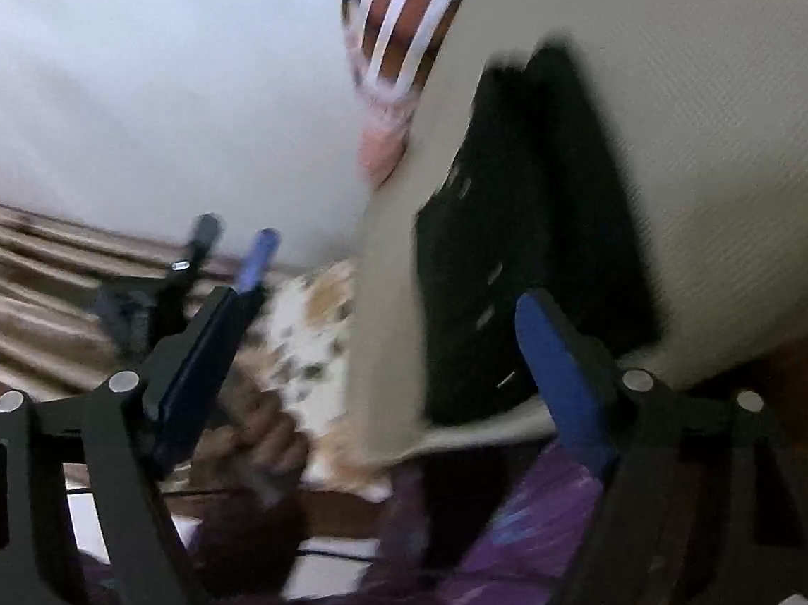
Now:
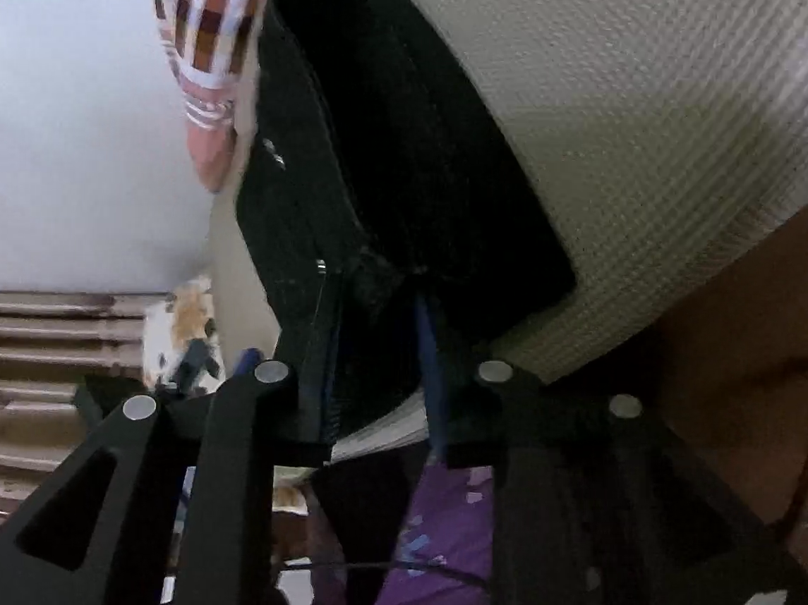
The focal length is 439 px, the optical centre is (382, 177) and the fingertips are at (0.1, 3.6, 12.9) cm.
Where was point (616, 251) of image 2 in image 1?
[706, 306]
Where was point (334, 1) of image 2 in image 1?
[539, 93]
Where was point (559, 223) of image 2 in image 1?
[664, 278]
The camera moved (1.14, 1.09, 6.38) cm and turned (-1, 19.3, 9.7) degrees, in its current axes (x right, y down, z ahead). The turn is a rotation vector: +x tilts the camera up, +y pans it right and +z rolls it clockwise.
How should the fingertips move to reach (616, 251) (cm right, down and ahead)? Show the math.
Same point in image 1: (706, 306)
Lens distortion: too large to triangulate
Depth by eye ≈ 10.9 cm
Right of the camera ≈ 6.6 cm
Down from the camera ≈ 2.1 cm
Offset = (right, down, depth) - fingertips = (6.6, 2.1, 10.9) - (0.1, 3.6, 12.9) = (6.5, -1.5, -2.0) cm
Between the fingers? no
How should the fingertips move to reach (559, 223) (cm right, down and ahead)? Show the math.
Same point in image 1: (664, 278)
Lens distortion: too large to triangulate
Depth by eye ≈ 13.0 cm
Right of the camera ≈ 5.6 cm
Down from the camera ≈ 1.5 cm
Offset = (right, down, depth) - fingertips = (5.6, 1.5, 13.0) - (0.1, 3.6, 12.9) = (5.5, -2.1, 0.1) cm
Between the fingers? no
